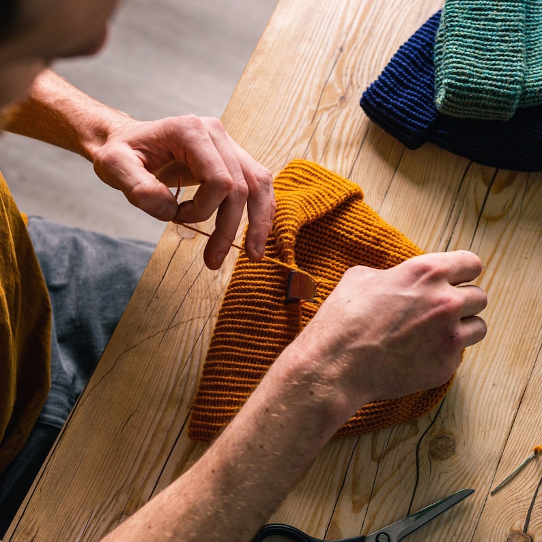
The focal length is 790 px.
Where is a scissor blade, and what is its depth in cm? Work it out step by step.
Position in the image: (420, 517)
Endpoints: (367, 541), (472, 489)
Apparent span = sqrt((472 - 367)^2 + (541 - 489)^2) = 117 px
True span ≈ 8.5 cm
Depth = focal length * true span / apparent span = 790 * 8.5 / 117 = 57.4 cm
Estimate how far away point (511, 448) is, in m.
0.60
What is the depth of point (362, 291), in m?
0.57
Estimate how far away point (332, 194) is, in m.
0.63
